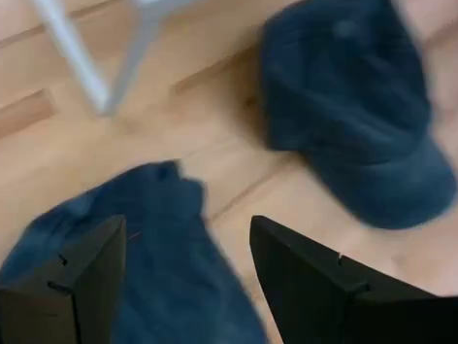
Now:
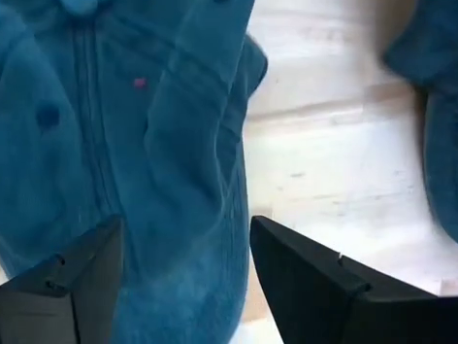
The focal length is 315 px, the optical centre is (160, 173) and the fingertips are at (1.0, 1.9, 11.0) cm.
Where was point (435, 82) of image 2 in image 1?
[305, 148]
